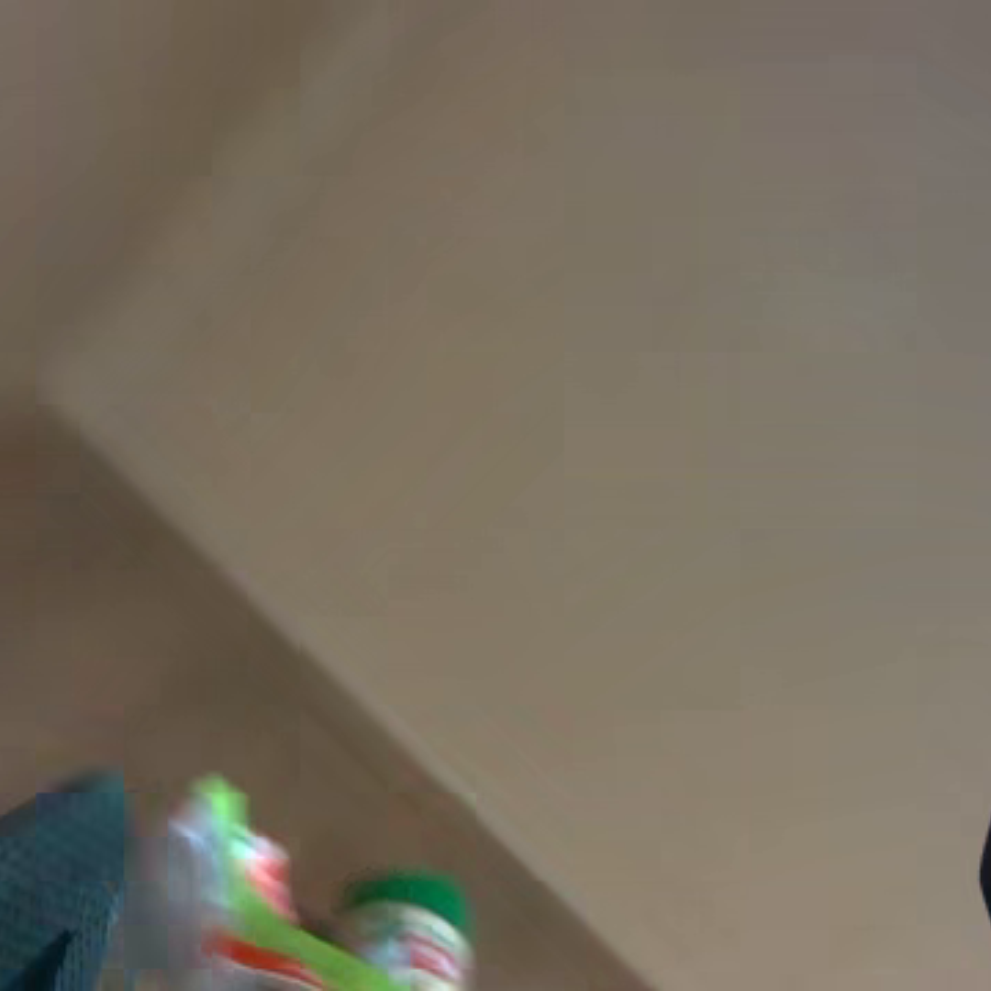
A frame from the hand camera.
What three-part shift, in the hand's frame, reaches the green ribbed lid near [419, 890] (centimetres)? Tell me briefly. It needs 7 centimetres left, 30 centimetres down and 25 centimetres forward.
